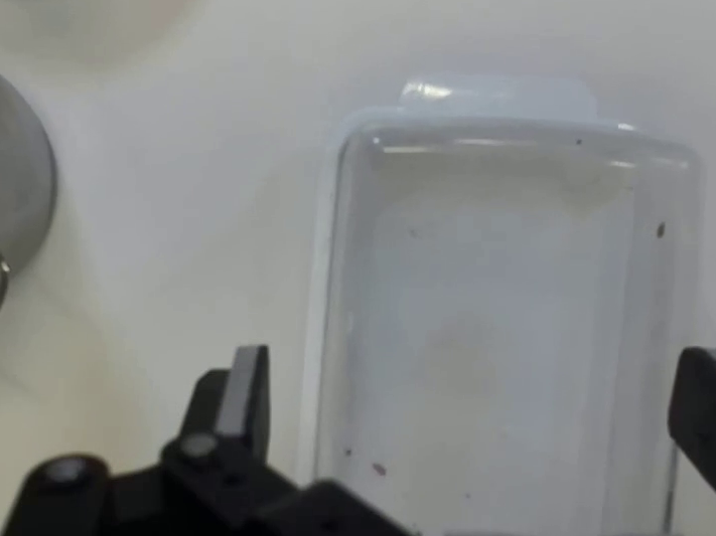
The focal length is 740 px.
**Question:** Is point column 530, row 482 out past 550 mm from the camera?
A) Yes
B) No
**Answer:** B) No

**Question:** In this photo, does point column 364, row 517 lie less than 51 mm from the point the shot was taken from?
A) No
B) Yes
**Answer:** A) No

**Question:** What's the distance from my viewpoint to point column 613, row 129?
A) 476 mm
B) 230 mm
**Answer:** B) 230 mm

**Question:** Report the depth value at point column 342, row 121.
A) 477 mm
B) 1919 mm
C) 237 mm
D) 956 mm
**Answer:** C) 237 mm

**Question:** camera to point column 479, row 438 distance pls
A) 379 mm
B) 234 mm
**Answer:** B) 234 mm

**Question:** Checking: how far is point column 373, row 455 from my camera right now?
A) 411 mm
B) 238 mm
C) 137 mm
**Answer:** B) 238 mm

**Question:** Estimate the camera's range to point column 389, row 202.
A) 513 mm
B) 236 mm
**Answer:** B) 236 mm

